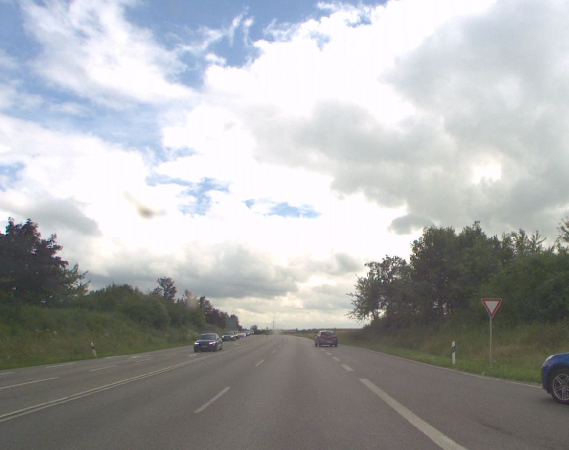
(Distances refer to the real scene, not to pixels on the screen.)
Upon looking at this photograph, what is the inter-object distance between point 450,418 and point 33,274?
37.2 m

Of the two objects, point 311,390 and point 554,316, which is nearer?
point 311,390

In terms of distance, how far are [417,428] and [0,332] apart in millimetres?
34629

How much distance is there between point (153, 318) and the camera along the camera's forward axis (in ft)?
211

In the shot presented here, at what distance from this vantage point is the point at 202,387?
13.2 meters

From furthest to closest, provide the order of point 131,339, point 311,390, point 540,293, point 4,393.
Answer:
point 131,339, point 540,293, point 4,393, point 311,390

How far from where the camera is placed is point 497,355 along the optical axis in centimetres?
2113

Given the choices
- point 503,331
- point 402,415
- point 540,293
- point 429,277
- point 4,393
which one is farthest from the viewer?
point 429,277

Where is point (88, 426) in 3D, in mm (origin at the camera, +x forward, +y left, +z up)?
(8098, 3274, -3356)

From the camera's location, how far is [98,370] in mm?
21686

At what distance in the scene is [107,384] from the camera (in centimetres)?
1490

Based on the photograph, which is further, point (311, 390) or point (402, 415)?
point (311, 390)

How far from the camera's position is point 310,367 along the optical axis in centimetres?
1879

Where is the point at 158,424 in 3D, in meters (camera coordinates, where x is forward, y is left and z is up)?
(7.88, 2.09, -3.30)

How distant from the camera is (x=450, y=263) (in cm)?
3948

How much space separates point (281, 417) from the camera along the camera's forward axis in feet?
26.3

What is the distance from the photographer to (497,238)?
4421 cm

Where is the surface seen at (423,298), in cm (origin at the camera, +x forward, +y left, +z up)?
(3935, -1212, -604)

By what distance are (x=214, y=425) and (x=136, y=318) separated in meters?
57.8

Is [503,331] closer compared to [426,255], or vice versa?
[503,331]

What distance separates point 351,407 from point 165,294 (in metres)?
71.9

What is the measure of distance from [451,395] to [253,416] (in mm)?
4533

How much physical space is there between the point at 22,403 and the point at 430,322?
35747mm
